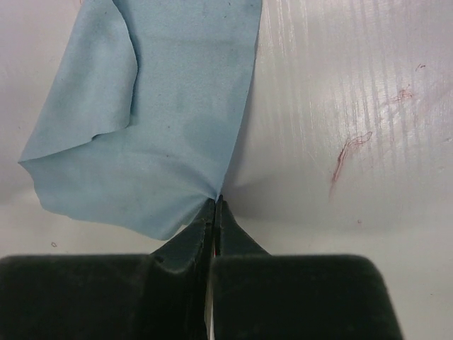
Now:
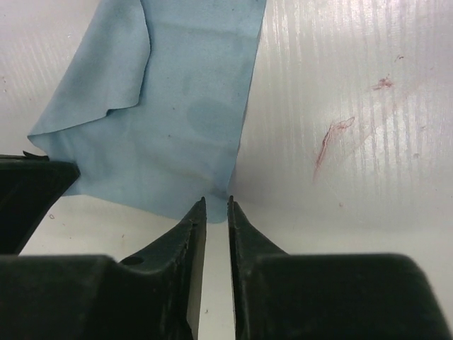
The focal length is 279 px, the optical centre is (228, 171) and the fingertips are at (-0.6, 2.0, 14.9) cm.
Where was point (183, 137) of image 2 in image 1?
[181, 156]
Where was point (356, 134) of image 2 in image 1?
[374, 149]
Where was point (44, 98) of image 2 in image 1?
[29, 123]
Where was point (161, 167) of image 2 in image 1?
[159, 188]
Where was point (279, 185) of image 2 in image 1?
[292, 204]
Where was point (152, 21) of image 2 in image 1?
[137, 35]
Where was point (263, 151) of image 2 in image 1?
[272, 169]
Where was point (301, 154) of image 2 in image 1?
[316, 172]
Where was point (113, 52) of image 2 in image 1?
[96, 71]
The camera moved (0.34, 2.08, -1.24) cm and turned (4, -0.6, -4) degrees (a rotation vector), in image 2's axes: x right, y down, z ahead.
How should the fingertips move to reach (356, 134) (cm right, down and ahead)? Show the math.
In image 1: (374, 149)
Lens distortion: small
Corrected for the turn = (374, 149) rotated by (-4, 0.6, 4) degrees = (378, 179)
Parallax in y = 179 - 134 = 45 px
Pixels from centre = 179 - 171 = 8 px
Depth = (focal length * move down - pixels from centre * move ahead) / parallax = (279 * 2.08 - 8 * (-1.24)) / 45 = (580.32 - (-9.92)) / 45 = 590.24 / 45 = 13.1 cm
Right of the camera = (x - centre x) * depth / focal length = (356 - 228) * 13.1 / 279 = 6.0 cm
Down from the camera = (y - centre y) * depth / focal length = (134 - 171) * 13.1 / 279 = -1.7 cm
Offset = (right, down, depth) - fingertips = (6.0, -1.7, 13.1) - (-0.6, 2.0, 14.9) = (6.6, -3.7, -1.8) cm
Is that point where the fingertips would close? no
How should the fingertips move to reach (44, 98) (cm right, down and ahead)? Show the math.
In image 1: (29, 123)
Lens distortion: small
Corrected for the turn = (29, 123) rotated by (-4, 0.6, 4) degrees = (39, 130)
Parallax in y = 130 - 98 = 32 px
Pixels from centre = 130 - 171 = -41 px
Depth = (focal length * move down - pixels from centre * move ahead) / parallax = (279 * 2.08 - (-41) * (-1.24)) / 32 = (580.32 - 50.84) / 32 = 529.48 / 32 = 16.5 cm
Right of the camera = (x - centre x) * depth / focal length = (44 - 228) * 16.5 / 279 = -10.9 cm
Down from the camera = (y - centre y) * depth / focal length = (98 - 171) * 16.5 / 279 = -4.3 cm
Offset = (right, down, depth) - fingertips = (-10.9, -4.3, 16.5) - (-0.6, 2.0, 14.9) = (-10.3, -6.3, 1.6) cm
Is that point where the fingertips would close? no
